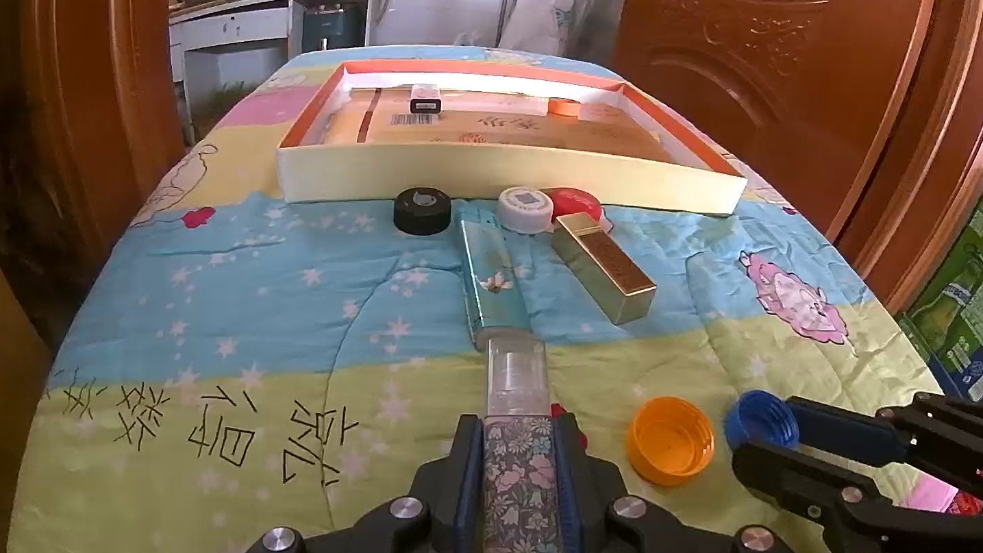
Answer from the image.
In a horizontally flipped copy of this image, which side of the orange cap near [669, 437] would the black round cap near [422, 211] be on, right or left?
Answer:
Right
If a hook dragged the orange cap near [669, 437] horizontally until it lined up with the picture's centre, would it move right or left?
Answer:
Left
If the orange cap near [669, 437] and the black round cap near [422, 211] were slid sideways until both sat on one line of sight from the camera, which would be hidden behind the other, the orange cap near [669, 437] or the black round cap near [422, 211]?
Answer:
The black round cap
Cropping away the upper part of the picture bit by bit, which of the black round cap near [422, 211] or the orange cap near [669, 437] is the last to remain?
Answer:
The orange cap
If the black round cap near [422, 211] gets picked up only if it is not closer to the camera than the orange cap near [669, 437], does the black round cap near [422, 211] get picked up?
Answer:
Yes
